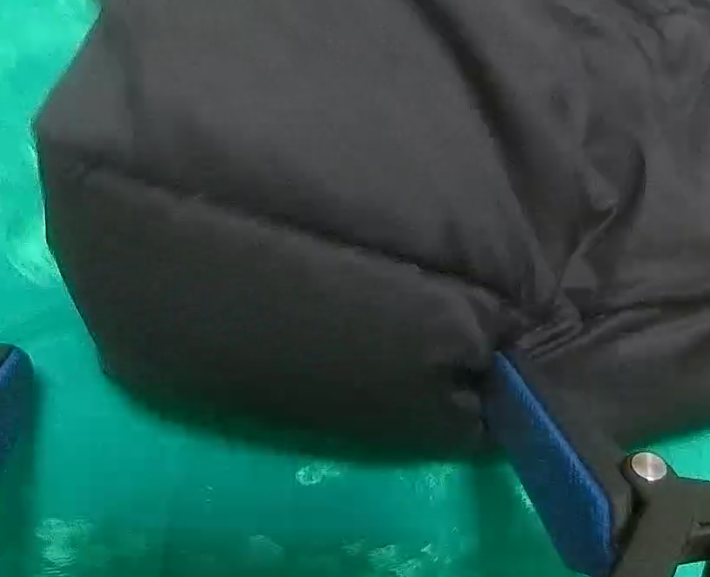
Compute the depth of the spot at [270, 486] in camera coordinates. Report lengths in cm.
11.4 centimeters
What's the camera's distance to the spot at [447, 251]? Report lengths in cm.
10.8 centimeters
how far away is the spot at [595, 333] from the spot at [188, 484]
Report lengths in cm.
10.2 centimeters
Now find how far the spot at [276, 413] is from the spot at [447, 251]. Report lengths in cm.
5.0 centimeters
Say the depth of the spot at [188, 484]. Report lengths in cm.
11.0 centimeters
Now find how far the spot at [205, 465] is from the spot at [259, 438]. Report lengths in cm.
1.4 centimeters
